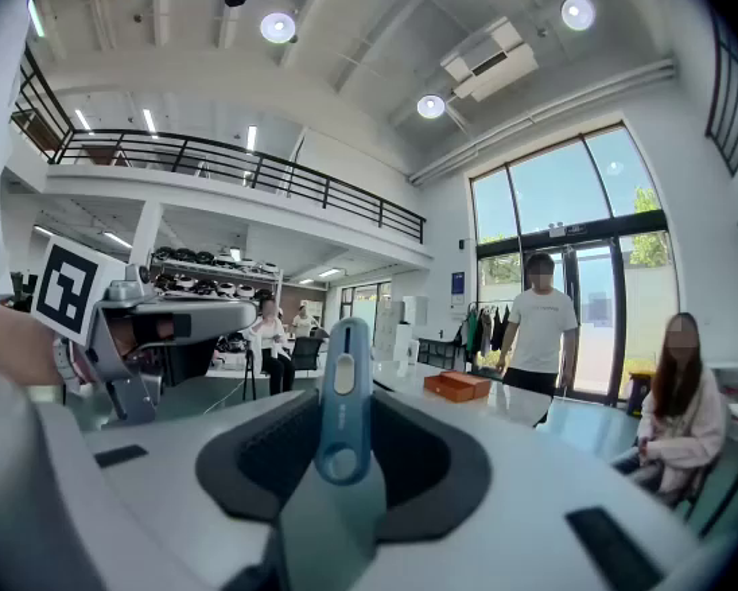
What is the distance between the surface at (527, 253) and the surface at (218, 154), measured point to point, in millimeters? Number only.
5438
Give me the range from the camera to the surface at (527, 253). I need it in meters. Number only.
3.171
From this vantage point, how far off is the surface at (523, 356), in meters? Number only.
1.332
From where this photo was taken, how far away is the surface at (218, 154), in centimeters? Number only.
230.4
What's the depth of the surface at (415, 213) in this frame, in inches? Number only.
192.7
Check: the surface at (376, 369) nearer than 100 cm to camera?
No
